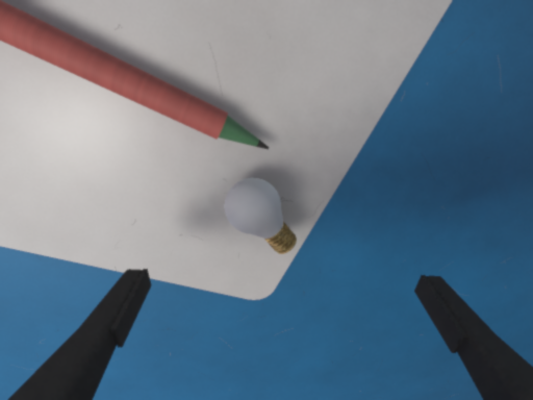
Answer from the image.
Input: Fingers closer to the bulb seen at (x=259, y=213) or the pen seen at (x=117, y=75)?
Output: The bulb.
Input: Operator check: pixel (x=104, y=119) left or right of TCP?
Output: Left.
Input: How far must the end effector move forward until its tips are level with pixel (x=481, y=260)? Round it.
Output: Roughly 0.05 m.
